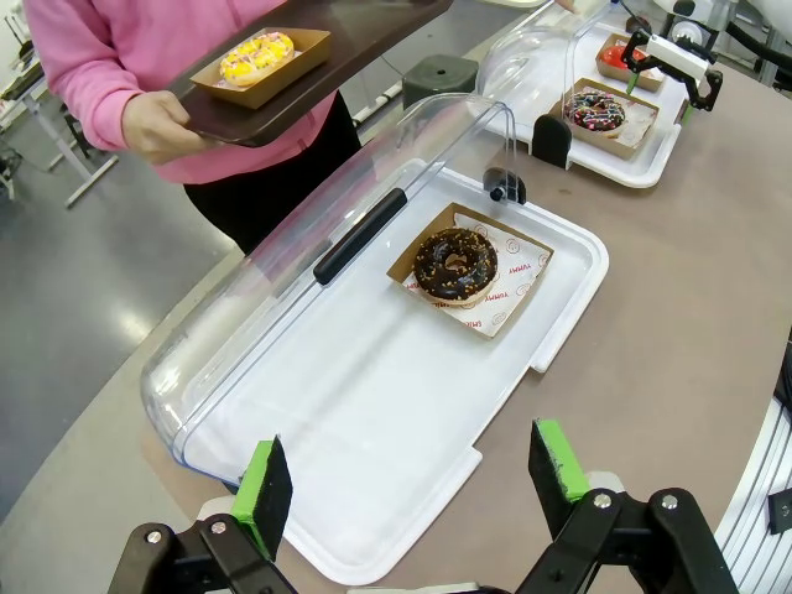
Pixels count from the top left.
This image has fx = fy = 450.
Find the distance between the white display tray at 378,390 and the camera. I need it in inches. 18.1
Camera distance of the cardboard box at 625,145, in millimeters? 533
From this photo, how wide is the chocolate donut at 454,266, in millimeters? 91
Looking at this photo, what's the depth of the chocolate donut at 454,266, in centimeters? 49.1
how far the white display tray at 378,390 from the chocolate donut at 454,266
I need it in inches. 6.2
